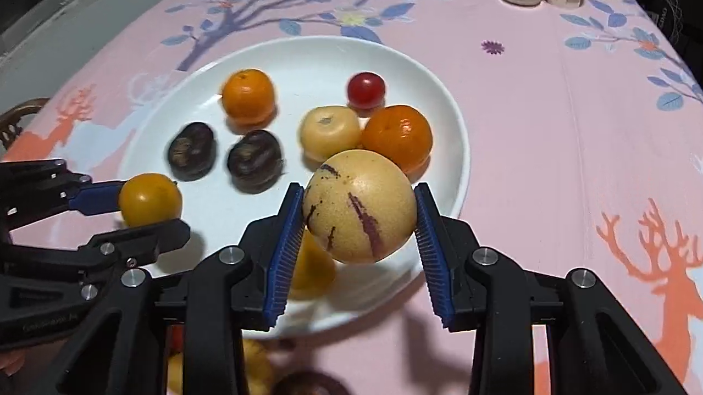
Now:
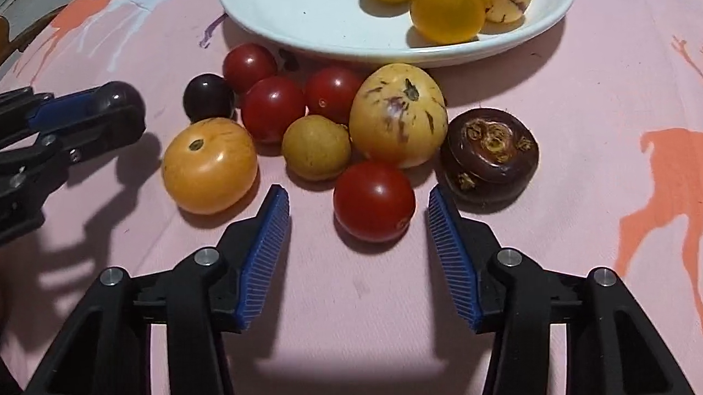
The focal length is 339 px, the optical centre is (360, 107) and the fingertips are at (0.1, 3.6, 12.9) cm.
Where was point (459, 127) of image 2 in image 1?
[286, 389]
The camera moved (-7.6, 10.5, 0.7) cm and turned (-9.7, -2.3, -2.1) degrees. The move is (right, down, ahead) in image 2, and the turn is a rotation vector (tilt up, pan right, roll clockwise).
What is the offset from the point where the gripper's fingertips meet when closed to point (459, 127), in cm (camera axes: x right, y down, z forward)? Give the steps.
Same point in image 1: (286, 389)
Lens distortion: too large to triangulate
Depth ≈ 13.2 cm
Right of the camera = (x - centre x) × depth / focal length = (459 - 360) × 13.2 / 339 = 3.9 cm
Down from the camera = (y - centre y) × depth / focal length = (127 - 107) × 13.2 / 339 = 0.8 cm
From the fingertips = (right, down, depth) - fingertips = (3.9, 0.8, 13.2) - (0.1, 3.6, 12.9) = (3.8, -2.8, 0.3) cm
Is that point where the fingertips would close? no
